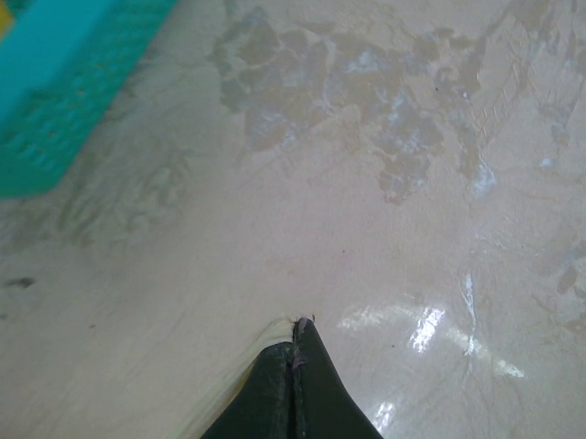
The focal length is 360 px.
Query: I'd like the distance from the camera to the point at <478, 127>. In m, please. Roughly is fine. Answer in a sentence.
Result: The camera sees the point at <478, 127> at a depth of 0.22 m.
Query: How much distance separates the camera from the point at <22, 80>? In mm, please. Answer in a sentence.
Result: Looking through the camera, the point at <22, 80> is about 86 mm away.
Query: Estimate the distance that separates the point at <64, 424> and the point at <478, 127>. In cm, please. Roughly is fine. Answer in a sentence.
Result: The straight-line distance between the point at <64, 424> and the point at <478, 127> is 28 cm.
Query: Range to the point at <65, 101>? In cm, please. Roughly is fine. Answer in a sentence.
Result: The distance between the lens and the point at <65, 101> is 14 cm.
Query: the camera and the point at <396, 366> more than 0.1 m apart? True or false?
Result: true
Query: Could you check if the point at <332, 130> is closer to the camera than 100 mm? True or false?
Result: false
